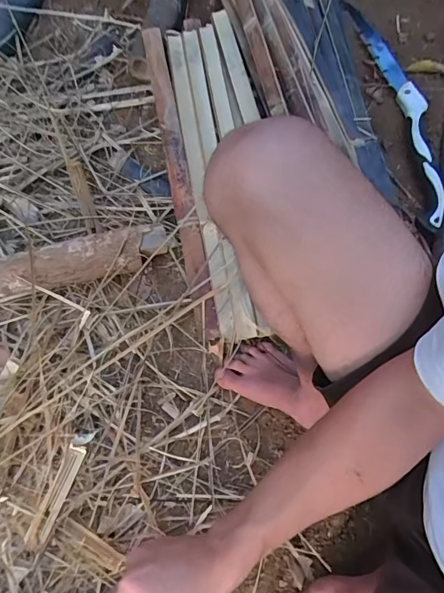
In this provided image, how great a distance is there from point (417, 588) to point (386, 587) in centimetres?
3.2

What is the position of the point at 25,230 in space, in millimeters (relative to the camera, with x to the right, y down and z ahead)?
(-362, -121, 757)

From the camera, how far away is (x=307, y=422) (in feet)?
1.995

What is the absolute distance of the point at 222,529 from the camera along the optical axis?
15.33 inches

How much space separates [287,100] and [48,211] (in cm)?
50.5

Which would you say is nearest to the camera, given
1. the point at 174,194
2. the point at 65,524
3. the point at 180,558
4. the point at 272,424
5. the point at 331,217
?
the point at 331,217

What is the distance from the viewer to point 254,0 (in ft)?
2.856

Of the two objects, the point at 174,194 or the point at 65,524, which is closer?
the point at 65,524

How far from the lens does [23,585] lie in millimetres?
569

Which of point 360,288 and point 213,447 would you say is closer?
point 360,288

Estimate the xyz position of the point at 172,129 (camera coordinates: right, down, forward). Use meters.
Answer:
(-0.094, -0.316, 0.791)

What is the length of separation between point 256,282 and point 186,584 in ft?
0.931

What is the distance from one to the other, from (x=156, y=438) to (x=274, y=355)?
22.8 cm

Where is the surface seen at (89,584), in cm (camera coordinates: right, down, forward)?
(-18.5, 40.2, 56.6)

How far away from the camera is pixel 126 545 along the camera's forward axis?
582 millimetres

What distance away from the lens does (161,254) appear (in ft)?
2.527

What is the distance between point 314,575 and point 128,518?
11.07 inches

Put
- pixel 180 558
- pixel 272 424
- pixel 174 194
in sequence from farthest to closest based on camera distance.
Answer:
pixel 174 194 > pixel 272 424 > pixel 180 558

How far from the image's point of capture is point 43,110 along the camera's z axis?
840mm

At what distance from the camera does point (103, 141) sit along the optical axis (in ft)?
2.726

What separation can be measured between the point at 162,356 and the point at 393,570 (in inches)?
16.93

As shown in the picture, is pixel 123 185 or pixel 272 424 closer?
pixel 272 424

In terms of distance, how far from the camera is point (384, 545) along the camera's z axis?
0.610m
